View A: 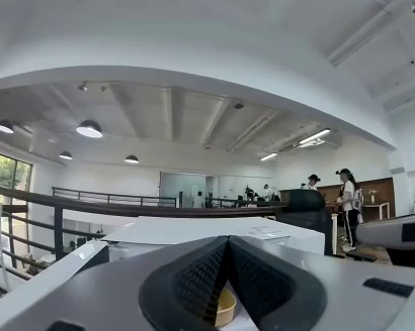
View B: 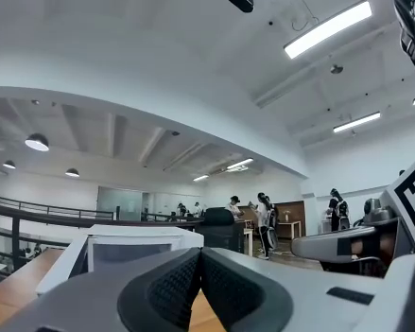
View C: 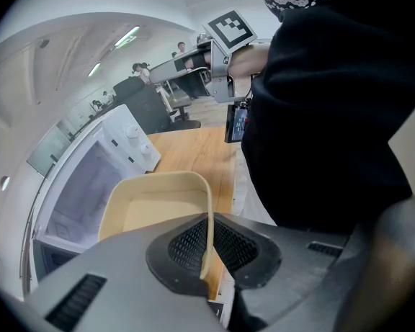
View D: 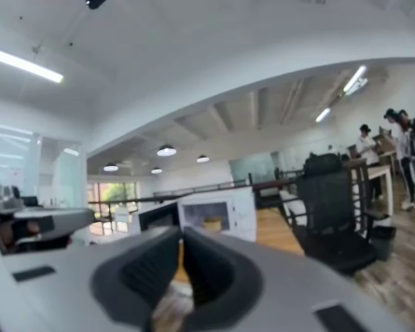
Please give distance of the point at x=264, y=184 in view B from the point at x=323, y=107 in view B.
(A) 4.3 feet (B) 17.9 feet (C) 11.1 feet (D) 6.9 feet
C
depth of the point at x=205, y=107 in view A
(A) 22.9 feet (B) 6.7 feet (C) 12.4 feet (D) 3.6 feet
C
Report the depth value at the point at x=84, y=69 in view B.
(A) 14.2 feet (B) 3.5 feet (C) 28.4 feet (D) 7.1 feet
B
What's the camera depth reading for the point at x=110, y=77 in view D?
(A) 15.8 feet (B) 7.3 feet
B
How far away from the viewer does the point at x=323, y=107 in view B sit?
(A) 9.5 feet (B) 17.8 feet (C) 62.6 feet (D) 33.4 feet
A
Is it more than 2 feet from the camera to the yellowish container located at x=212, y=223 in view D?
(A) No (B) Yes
B
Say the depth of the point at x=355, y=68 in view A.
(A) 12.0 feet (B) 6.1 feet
B
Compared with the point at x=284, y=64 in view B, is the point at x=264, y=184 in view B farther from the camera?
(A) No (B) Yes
B
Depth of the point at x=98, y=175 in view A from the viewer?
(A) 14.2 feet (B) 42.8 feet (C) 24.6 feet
A
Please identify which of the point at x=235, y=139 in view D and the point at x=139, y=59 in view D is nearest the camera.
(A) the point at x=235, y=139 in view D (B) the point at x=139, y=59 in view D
B
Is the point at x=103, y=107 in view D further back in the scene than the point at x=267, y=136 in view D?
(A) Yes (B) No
B
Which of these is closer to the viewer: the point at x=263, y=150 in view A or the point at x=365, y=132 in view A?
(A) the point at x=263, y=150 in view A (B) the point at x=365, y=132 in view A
B
